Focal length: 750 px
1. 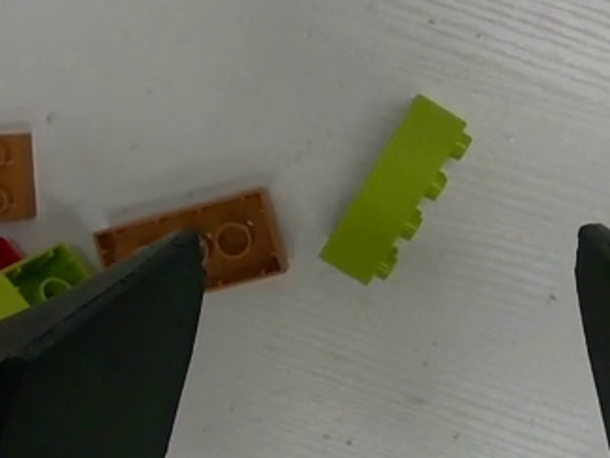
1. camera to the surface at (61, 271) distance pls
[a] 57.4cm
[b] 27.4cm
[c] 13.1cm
[b]
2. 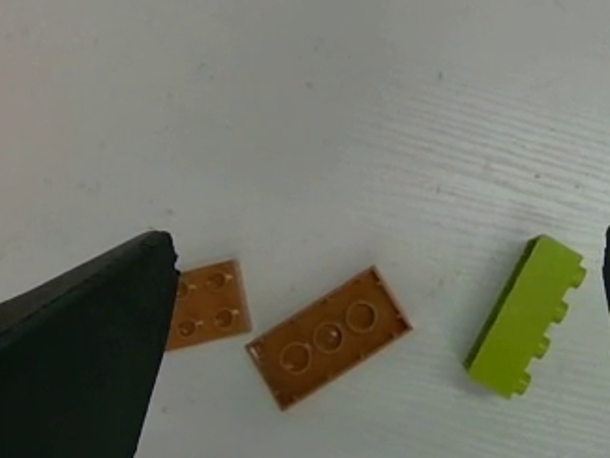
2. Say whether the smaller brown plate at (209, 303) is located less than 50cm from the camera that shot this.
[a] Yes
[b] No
[a]
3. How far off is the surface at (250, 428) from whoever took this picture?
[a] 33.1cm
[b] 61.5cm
[a]
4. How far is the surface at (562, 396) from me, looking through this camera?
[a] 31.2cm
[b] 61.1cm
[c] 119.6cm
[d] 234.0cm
[a]
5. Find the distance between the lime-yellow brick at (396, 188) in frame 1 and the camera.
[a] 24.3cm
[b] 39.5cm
[a]
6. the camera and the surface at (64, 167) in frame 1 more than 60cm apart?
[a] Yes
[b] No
[b]
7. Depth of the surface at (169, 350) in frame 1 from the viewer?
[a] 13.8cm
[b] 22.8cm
[a]
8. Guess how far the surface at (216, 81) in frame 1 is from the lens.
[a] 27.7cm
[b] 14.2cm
[a]
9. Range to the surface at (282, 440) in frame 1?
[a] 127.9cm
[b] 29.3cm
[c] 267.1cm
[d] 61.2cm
[b]
